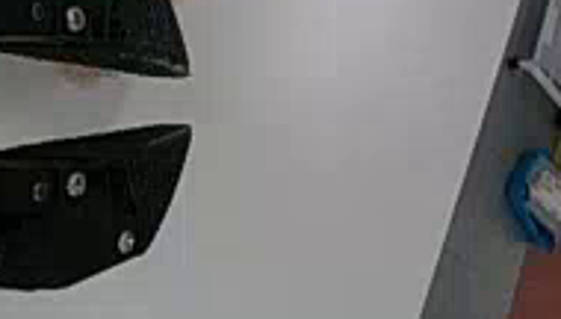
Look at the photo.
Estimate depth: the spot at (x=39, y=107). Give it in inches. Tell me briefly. The estimated depth of the spot at (x=39, y=107) from the camera is 12.6in.
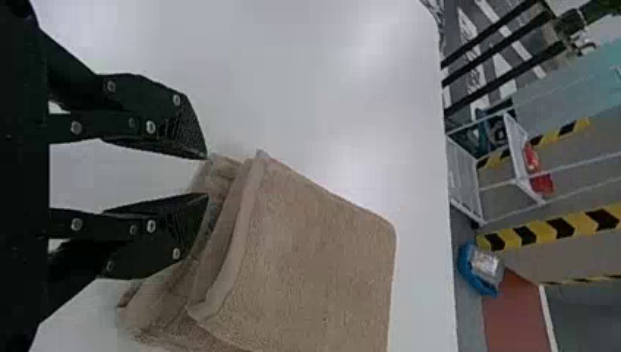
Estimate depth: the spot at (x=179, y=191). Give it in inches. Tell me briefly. The estimated depth of the spot at (x=179, y=191) from the camera is 11.1in.
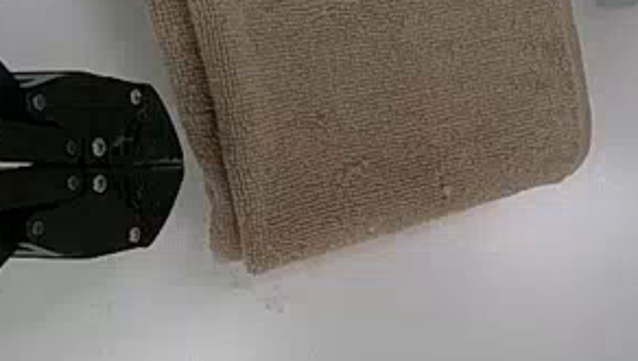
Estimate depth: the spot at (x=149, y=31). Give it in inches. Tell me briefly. The estimated depth of the spot at (x=149, y=31) from the camera is 8.3in.
